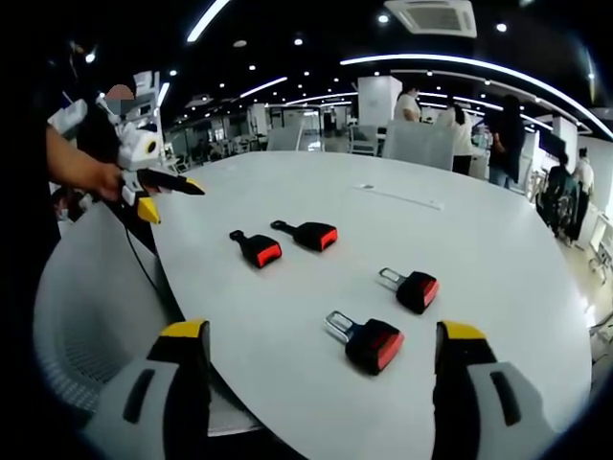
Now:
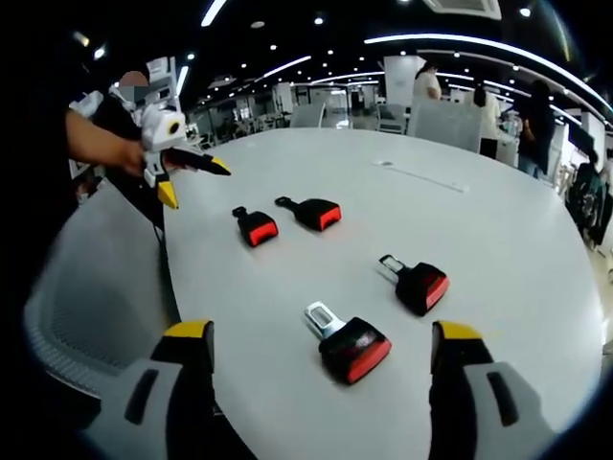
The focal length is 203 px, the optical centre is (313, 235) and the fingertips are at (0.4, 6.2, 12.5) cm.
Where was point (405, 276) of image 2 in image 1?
[403, 284]
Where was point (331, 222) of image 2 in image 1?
[329, 243]
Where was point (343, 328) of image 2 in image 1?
[363, 328]
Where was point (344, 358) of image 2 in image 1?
[370, 351]
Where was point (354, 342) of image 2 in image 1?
[375, 339]
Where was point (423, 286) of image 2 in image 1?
[420, 290]
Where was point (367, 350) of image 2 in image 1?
[387, 341]
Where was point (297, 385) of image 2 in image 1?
[329, 384]
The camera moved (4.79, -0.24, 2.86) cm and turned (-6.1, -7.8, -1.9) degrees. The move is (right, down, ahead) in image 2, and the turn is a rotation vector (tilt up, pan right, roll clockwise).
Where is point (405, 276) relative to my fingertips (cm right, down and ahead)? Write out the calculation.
Same point in image 1: (403, 284)
Lens distortion: small
Corrected for the turn = (403, 284) rotated by (6.1, 7.8, 1.9) degrees = (435, 268)
Disparity in x = 435 - 405 = 30 px
Pixels from centre = 435 - 313 = 122 px
Depth = (focal length * move right - pixels from centre * move ahead) / disparity = (203 * 4.79 - 122 * 2.86) / 30 = (972.37 - 348.92) / 30 = 623.45 / 30 = 20.8 cm
Right of the camera: about 10.4 cm
Down from the camera: about 4.6 cm
From the fingertips = (right, down, depth) - fingertips = (10.4, 4.6, 20.8) - (0.4, 6.2, 12.5) = (10.0, -1.6, 8.3) cm
Between the fingers? no
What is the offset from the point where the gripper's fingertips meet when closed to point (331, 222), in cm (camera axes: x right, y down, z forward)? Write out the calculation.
Same point in image 1: (329, 243)
Lens distortion: small
Corrected for the turn = (329, 243) rotated by (6.1, 7.8, 1.9) degrees = (357, 222)
Disparity in x = 357 - 331 = 26 px
Pixels from centre = 357 - 313 = 44 px
Depth = (focal length * move right - pixels from centre * move ahead) / disparity = (203 * 4.79 - 44 * 2.86) / 26 = (972.37 - 125.84) / 26 = 846.53 / 26 = 32.6 cm
Right of the camera = (x - centre x) * depth / focal length = (331 - 313) * 32.6 / 203 = 2.9 cm
Down from the camera = (y - centre y) * depth / focal length = (222 - 235) * 32.6 / 203 = -2.1 cm
From the fingertips = (right, down, depth) - fingertips = (2.9, -2.1, 32.6) - (0.4, 6.2, 12.5) = (2.5, -8.3, 20.1) cm
Between the fingers? no
